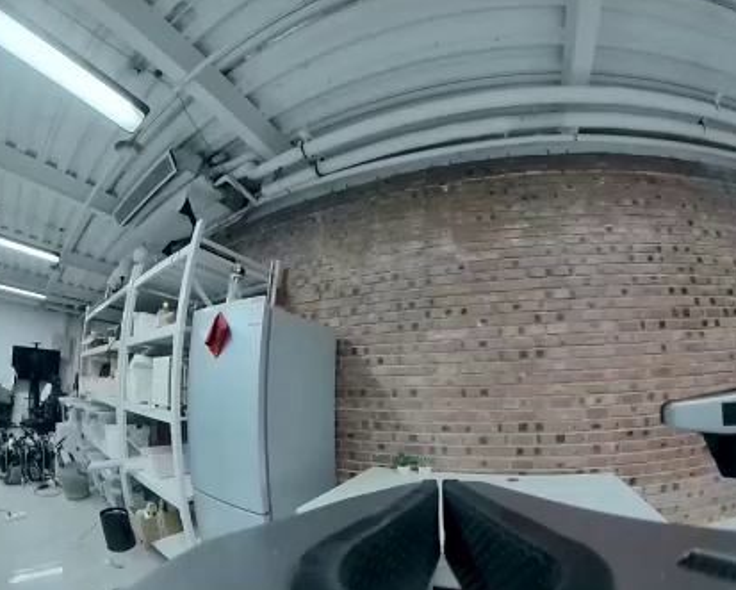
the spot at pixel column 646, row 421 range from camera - 704 mm
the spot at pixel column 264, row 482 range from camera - 854 mm
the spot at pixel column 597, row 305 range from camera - 982 mm
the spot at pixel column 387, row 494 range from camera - 80 mm
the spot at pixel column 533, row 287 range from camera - 1154 mm
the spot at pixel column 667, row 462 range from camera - 577 mm
